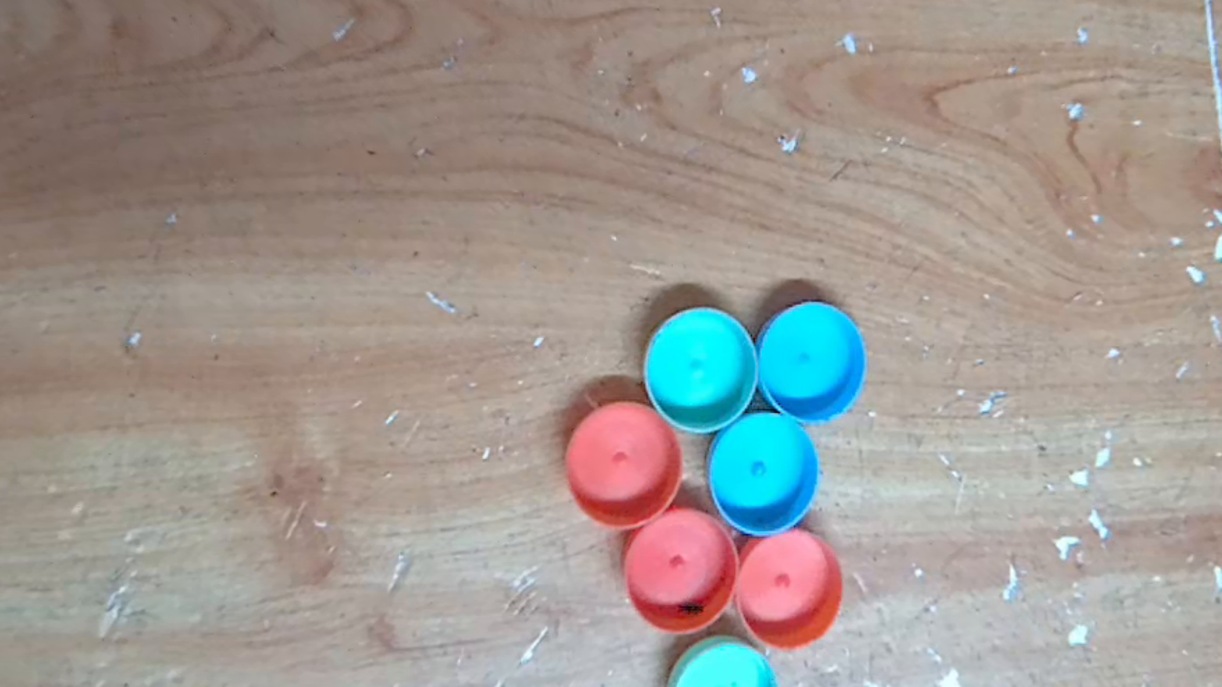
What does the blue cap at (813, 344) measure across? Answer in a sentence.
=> That'd be about 1.0 inches.
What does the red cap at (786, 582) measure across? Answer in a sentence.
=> That'd be about 1.0 inches.
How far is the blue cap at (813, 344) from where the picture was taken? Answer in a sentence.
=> The blue cap at (813, 344) sits about 8.8 inches away.
